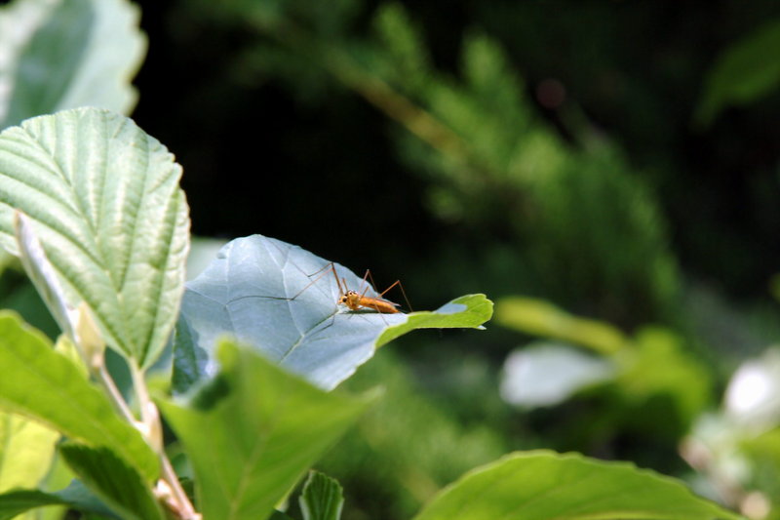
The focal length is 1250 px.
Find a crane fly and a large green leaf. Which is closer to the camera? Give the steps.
Crane fly: at (360, 297), depth ≈ 27.2 cm
Large green leaf: at (301, 311), depth ≈ 23.1 cm
Depths: 23.1 < 27.2
Answer: large green leaf
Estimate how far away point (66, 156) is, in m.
0.223
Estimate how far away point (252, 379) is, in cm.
17.1
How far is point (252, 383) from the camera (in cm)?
17.2
